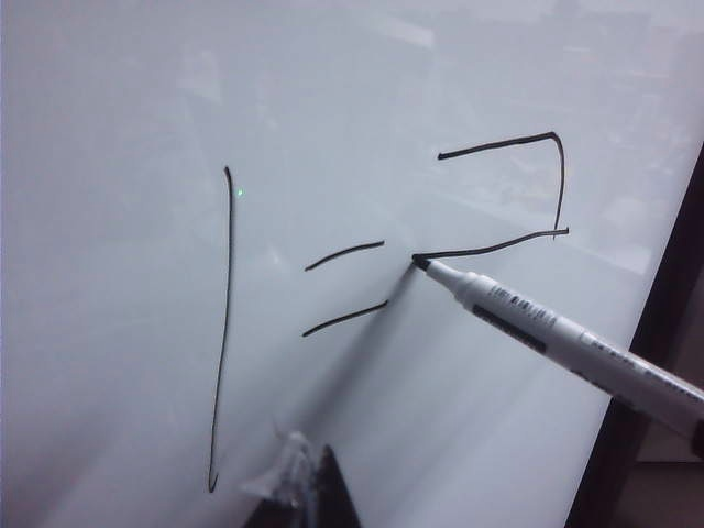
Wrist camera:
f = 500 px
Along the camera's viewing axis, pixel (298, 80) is 148 millimetres out.
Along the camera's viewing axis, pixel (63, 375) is 147 millimetres out.
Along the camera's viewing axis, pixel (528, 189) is 220 millimetres out.
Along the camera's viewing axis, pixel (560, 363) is 167 millimetres out.
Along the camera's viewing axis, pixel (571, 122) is 216 millimetres out.
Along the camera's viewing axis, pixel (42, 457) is 154 millimetres out.
